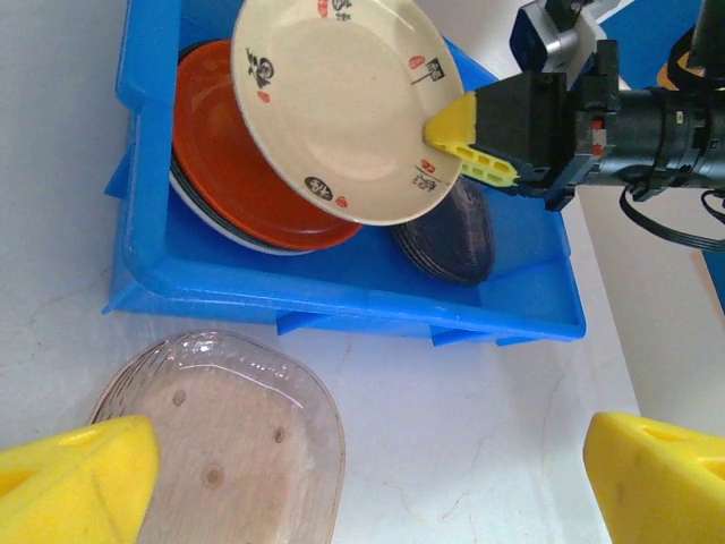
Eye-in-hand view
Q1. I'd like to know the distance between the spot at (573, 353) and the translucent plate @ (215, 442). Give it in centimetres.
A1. ~48 cm.

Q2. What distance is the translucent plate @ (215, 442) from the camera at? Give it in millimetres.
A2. ~244 mm.

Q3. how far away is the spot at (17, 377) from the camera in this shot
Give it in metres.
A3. ~0.20 m.

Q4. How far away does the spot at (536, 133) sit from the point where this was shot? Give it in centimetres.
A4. ~26 cm.

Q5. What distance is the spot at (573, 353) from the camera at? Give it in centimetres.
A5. ~57 cm.

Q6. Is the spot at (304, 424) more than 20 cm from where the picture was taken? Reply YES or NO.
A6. YES.

